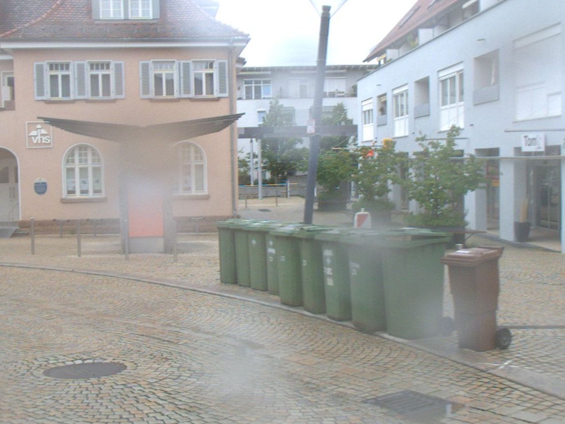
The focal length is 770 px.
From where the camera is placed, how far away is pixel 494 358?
24.1ft

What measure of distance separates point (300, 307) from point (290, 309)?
0.14 metres

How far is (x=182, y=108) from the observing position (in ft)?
97.8

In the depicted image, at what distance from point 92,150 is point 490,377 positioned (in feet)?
81.6

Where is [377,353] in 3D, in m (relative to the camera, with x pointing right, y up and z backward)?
(0.96, -1.37, -7.93)

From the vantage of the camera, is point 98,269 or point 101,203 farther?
point 101,203

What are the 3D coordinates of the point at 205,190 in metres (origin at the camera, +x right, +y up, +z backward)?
(-3.06, 0.81, -30.53)

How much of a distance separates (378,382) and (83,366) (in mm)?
2984

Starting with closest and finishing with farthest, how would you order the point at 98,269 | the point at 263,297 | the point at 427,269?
the point at 427,269 < the point at 263,297 < the point at 98,269

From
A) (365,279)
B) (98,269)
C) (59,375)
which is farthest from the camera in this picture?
(98,269)

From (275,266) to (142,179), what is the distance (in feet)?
28.5

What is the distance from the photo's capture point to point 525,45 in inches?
947

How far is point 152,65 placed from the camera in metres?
29.5

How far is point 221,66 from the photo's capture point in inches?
1176

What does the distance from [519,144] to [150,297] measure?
51.9ft

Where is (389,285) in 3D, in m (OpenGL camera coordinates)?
(1.16, -0.76, -8.49)

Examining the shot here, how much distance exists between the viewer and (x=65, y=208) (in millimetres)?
29394

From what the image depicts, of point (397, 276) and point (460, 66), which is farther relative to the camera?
point (460, 66)

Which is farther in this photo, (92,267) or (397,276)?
(92,267)

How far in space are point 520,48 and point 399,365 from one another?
19291 millimetres

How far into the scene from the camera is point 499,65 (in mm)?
28435

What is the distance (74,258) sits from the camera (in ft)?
63.7

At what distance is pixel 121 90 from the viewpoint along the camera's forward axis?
29.4 meters
